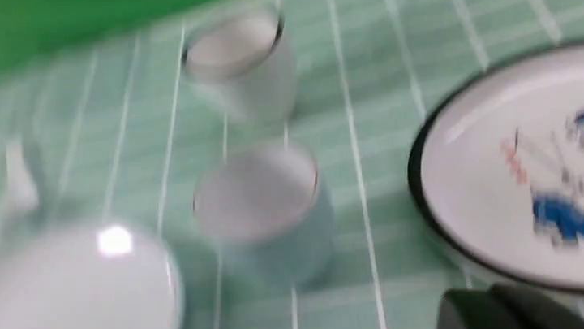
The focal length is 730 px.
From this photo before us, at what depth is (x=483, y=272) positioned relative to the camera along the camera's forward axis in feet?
1.258

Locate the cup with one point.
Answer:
(268, 207)

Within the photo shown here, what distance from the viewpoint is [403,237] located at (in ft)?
1.407

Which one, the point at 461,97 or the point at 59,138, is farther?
the point at 59,138

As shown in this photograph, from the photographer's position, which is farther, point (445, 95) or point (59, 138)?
point (59, 138)

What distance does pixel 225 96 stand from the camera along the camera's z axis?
51.9cm

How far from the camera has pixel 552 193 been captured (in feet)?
1.345

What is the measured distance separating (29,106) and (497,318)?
0.634 m

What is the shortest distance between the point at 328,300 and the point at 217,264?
0.265ft

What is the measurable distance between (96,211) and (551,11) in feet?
1.139

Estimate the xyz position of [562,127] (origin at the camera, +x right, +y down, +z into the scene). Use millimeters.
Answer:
(153, -21, 438)

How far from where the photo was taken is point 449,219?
0.403 metres

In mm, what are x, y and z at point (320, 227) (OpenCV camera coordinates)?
(15, 34, 401)

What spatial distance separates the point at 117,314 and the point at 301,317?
4.53 inches

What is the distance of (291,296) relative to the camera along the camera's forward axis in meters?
0.426

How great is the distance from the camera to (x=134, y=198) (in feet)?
1.736

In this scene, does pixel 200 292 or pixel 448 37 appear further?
pixel 448 37

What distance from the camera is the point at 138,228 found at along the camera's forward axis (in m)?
0.482
